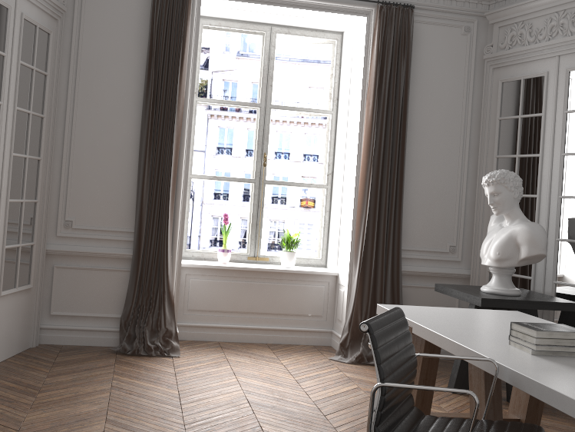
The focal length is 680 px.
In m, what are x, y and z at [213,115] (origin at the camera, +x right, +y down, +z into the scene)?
(-1.03, -1.39, 9.29)

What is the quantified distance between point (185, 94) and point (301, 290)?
210 centimetres

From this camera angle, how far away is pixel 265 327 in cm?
627

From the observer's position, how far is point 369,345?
2.41 meters

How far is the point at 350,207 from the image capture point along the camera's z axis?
20.2ft

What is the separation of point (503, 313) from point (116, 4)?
387 cm

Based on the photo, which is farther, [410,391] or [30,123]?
[30,123]

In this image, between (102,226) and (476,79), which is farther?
(476,79)

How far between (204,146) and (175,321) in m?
4.07

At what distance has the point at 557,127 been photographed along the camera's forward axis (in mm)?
5474

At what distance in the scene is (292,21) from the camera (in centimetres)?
636

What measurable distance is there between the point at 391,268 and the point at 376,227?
1.26ft

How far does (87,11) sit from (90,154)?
3.92ft

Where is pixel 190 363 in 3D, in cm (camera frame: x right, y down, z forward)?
(-76, 115, 532)

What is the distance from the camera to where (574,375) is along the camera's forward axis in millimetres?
2597

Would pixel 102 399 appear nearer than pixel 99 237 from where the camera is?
Yes

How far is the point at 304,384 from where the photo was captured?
4.99 m

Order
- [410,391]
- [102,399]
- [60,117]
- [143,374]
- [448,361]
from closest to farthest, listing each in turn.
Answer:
[410,391]
[102,399]
[143,374]
[60,117]
[448,361]

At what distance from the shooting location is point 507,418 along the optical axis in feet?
12.6

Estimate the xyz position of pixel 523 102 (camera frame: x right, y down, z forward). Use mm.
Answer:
(1984, -958, 5799)

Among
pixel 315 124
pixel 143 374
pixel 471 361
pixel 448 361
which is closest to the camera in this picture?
pixel 471 361

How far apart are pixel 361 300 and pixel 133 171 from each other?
88.7 inches

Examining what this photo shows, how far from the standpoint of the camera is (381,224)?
598 centimetres
